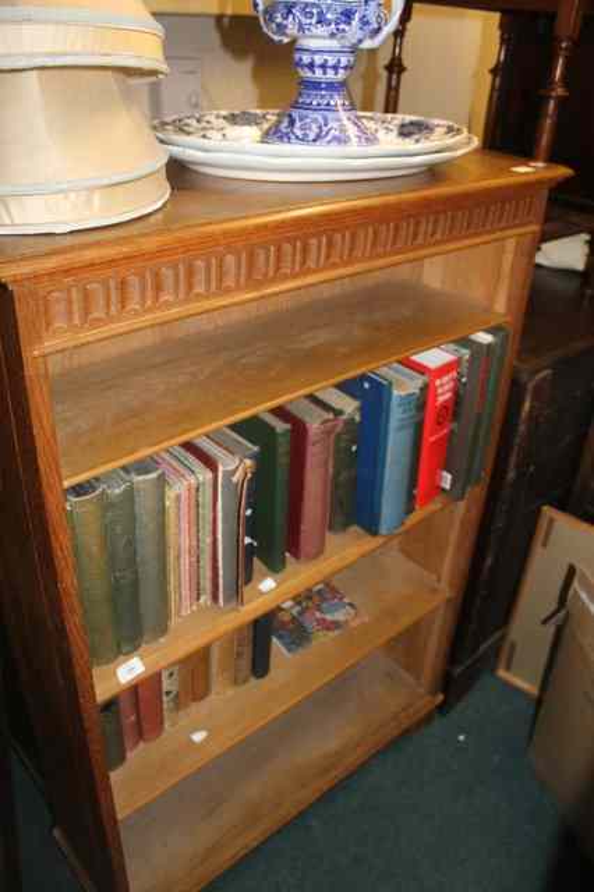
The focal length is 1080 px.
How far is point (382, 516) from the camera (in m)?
1.697
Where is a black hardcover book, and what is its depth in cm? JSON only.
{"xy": [262, 646], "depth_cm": 179.3}
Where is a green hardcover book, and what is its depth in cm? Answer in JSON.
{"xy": [94, 567], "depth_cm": 137.7}
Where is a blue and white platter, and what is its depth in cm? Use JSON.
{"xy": [260, 121], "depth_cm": 152.8}
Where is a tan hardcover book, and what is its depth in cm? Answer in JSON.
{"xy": [173, 548], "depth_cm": 148.6}
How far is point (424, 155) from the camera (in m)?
1.369
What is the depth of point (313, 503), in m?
1.620
